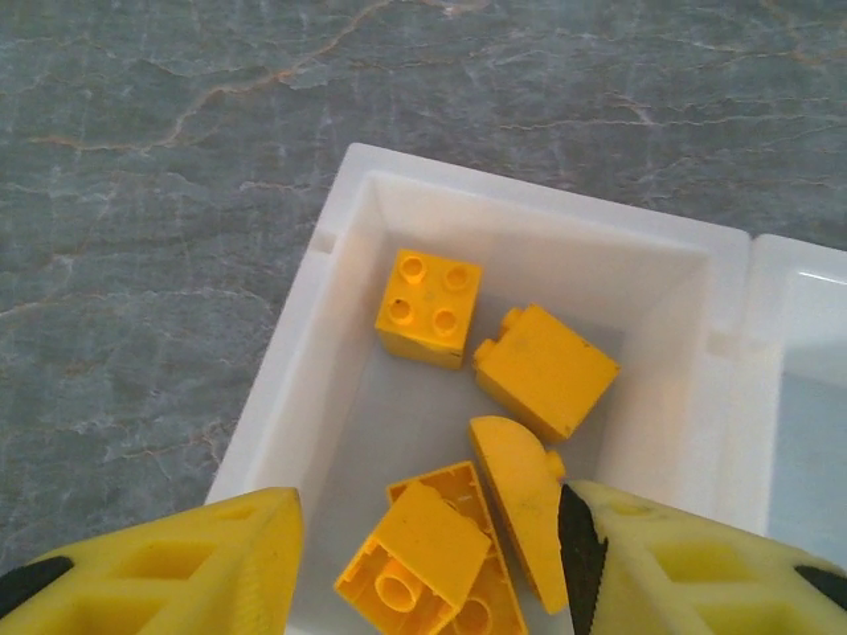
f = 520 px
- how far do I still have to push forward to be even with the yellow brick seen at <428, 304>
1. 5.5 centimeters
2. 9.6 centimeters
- 2.
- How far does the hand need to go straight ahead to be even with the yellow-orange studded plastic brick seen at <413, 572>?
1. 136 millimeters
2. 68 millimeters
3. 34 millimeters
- 3.
